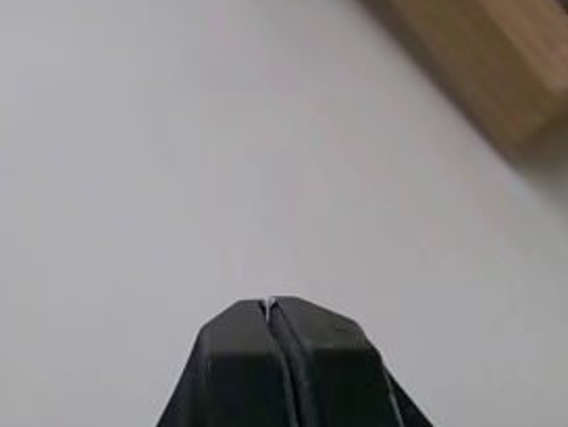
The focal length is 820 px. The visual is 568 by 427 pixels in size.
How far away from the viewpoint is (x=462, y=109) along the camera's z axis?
15.9 centimetres

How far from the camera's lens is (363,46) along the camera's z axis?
0.167 metres

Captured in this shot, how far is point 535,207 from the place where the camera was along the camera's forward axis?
149mm

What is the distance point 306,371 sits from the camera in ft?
0.242

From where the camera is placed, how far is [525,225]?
148mm

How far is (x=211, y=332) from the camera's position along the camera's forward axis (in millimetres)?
84

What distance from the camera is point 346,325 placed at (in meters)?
0.084
